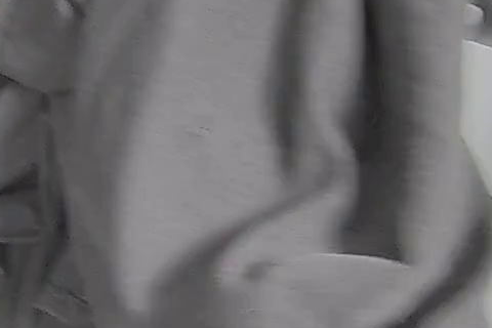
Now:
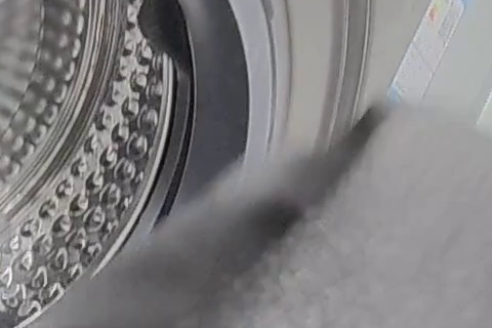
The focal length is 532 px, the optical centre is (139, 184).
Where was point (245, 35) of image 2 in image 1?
out of view
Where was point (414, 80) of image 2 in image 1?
out of view
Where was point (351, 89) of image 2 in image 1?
out of view
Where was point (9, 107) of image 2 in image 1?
out of view
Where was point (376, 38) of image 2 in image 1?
out of view
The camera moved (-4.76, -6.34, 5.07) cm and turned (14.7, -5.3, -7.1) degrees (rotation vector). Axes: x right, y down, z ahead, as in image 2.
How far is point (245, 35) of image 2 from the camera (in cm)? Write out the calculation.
Same point in image 1: out of view, so can't triangulate
Depth by eye ≈ 22.2 cm
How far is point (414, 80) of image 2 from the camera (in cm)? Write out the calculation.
Same point in image 1: out of view, so can't triangulate
Depth by eye ≈ 33.9 cm
